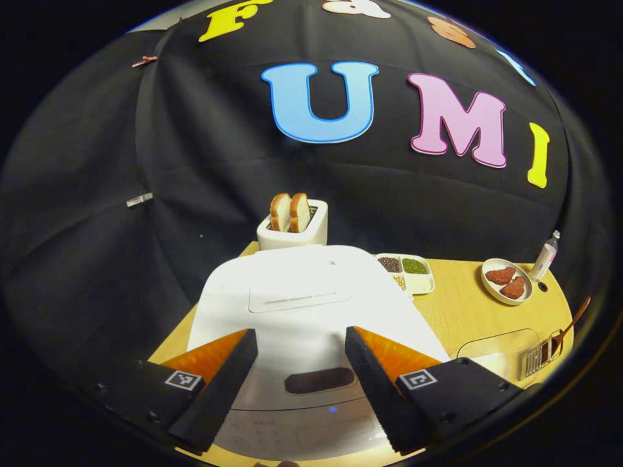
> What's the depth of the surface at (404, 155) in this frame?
487 mm
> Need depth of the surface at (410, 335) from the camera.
156 mm
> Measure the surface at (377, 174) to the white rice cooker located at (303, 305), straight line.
462 mm
